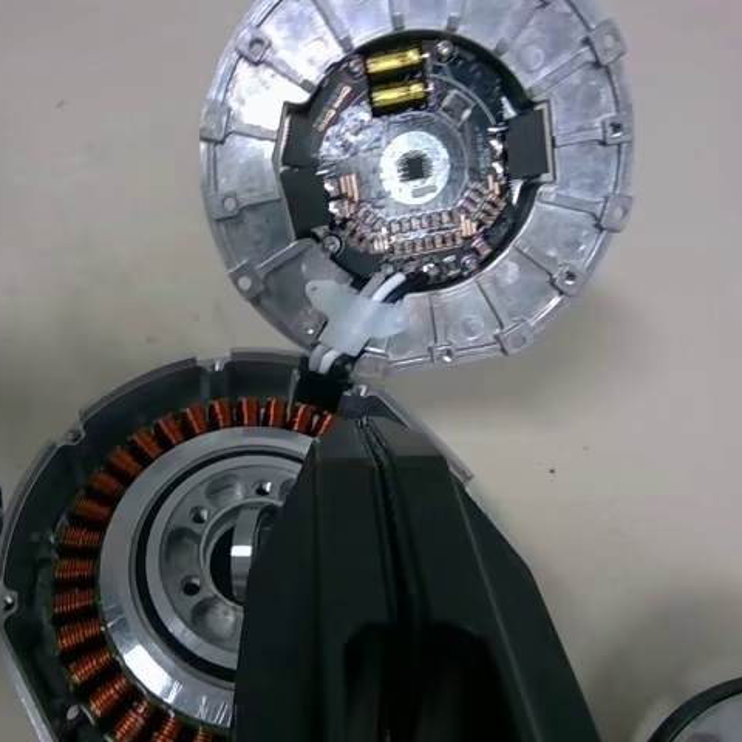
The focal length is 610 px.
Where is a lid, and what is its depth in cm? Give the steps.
Position in the image: (416, 161)
Edges: (203, 190), (628, 190)
Apparent span = 628 - 203 = 425 px
Actual span ≈ 8.9 cm
Depth = focal length * actual span / apparent span = 610 * 8.9 / 425 = 12.8 cm
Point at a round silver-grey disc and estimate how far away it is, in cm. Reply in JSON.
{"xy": [561, 47], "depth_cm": 11.9}
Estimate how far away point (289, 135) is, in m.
0.127
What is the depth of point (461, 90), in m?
0.126
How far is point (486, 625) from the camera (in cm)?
5.6
